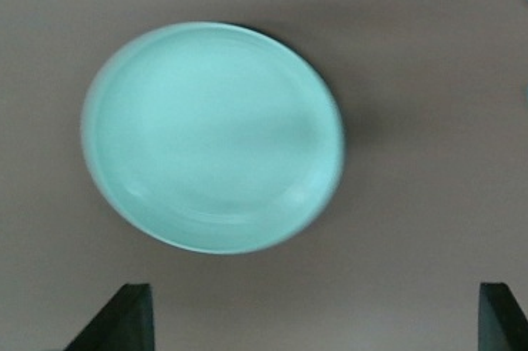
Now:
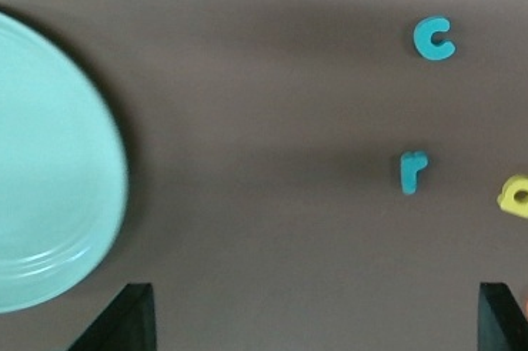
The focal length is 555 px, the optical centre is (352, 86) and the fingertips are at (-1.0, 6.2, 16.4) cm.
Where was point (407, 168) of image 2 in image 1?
out of view
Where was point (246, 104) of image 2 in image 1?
[412, 67]
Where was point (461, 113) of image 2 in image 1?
out of view
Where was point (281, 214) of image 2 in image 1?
[448, 145]
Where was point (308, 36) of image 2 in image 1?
[452, 7]
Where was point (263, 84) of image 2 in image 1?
[423, 49]
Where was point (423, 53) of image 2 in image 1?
out of view
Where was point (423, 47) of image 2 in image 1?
out of view
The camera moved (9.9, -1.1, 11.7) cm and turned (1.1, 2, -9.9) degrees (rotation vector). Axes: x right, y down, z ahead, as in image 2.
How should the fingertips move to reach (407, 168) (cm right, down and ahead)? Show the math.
Match in image 1: out of view, so can't triangulate
Depth by eye ≈ 34.2 cm
Right of the camera = (x − centre x) × depth / focal length = (407 − 352) × 34.2 / 555 = 3.4 cm
Down from the camera = (y − centre y) × depth / focal length = (168 − 86) × 34.2 / 555 = 5.1 cm
From the fingertips = (right, down, depth) − fingertips = (3.4, 5.1, 34.2) − (-1.0, 6.2, 16.4) = (4.4, -1.1, 17.8) cm
Would closing now pinch that exact spot? no
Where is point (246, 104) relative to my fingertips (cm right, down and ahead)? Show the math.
Match in image 1: (412, 67)
Lens distortion: small
Corrected for the turn = (412, 67) rotated by (-1.1, -2, 9.9) degrees = (394, 87)
Shift in x = 394 − 246 = 148 px
Pixels from centre = 394 − 352 = 42 px
Depth = (focal length × move right − pixels from centre × move ahead) / shift = (555 × 9.9 − 42 × 11.7) / 148 = (5494.5 − 491.4) / 148 = 5003.1 / 148 = 33.8 cm
Right of the camera = (x − centre x) × depth / focal length = (246 − 352) × 33.8 / 555 = -6.5 cm
Down from the camera = (y − centre y) × depth / focal length = (104 − 86) × 33.8 / 555 = 1.1 cm
From the fingertips = (right, down, depth) − fingertips = (-6.5, 1.1, 33.8) − (-1.0, 6.2, 16.4) = (-5.5, -5.1, 17.4) cm
Would closing now pinch that exact spot? no
